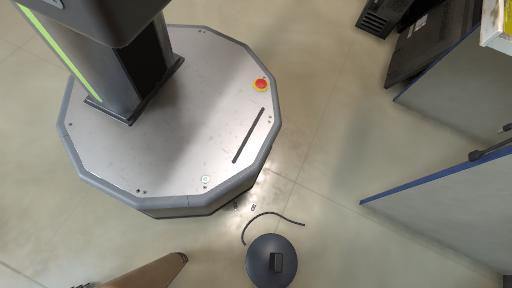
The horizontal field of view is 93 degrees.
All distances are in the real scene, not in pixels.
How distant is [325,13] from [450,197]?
105.3 centimetres

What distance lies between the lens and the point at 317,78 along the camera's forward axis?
1.088m

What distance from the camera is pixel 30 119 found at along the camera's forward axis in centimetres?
86.0

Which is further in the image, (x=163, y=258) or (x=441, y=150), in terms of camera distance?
(x=441, y=150)

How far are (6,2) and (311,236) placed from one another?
1570mm

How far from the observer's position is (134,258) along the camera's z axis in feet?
2.393

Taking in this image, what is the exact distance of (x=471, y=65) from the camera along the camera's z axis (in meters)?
0.818

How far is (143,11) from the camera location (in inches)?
8.53

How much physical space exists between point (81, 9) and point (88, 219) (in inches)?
30.25

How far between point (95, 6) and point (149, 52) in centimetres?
42.9

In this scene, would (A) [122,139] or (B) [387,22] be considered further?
(B) [387,22]

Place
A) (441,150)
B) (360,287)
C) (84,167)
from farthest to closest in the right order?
(441,150)
(360,287)
(84,167)

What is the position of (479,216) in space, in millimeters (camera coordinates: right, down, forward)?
(557, 181, 611)

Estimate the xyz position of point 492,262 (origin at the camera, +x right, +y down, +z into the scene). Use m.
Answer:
(0.768, 0.385, 0.796)

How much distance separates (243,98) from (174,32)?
0.313 m

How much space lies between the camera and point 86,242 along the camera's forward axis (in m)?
0.731

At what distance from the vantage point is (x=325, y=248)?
80.5cm

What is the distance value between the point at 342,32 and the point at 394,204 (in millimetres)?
879

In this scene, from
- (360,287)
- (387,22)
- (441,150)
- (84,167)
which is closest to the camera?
(84,167)

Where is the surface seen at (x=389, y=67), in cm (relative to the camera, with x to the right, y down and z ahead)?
(59.6, -34.2, 109.4)

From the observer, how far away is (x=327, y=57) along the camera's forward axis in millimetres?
1145

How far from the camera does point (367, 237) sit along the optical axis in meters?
0.836
